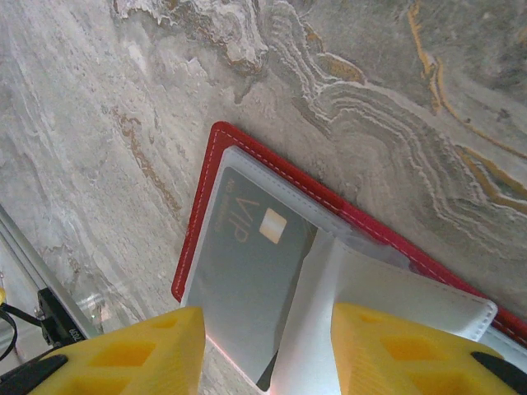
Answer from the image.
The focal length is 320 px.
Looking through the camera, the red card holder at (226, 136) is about 13 cm away.
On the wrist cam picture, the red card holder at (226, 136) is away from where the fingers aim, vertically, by 4 cm up.
